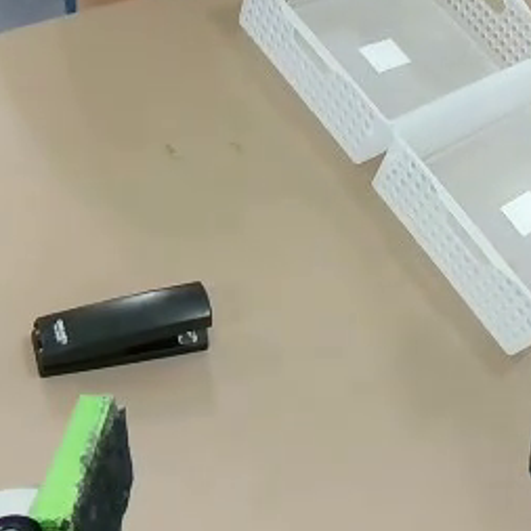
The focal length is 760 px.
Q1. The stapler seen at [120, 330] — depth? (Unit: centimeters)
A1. 46.4 cm, roughly.

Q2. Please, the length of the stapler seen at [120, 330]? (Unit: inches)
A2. It comes to about 4.5 in.

